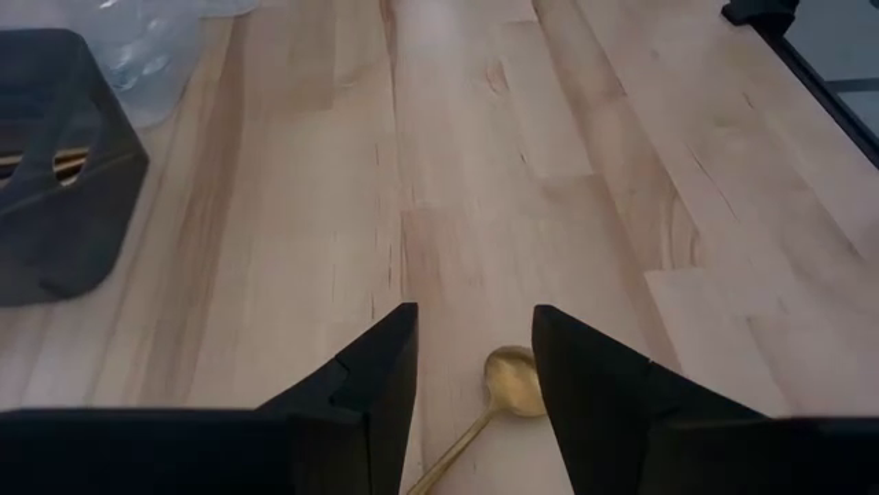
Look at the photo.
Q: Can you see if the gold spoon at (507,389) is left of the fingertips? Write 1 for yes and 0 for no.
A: 0
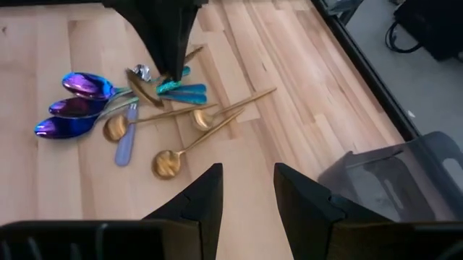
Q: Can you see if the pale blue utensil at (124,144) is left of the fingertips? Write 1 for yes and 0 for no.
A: 1
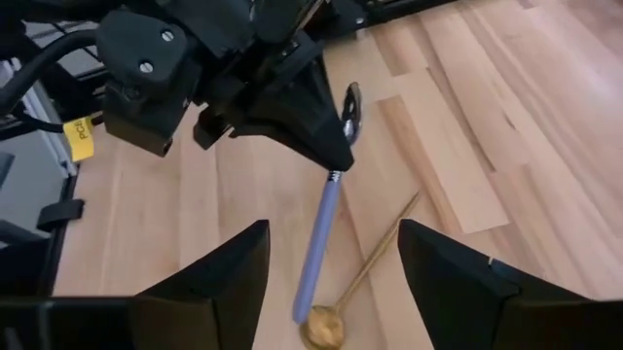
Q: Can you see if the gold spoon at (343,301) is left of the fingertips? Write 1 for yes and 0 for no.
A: 0
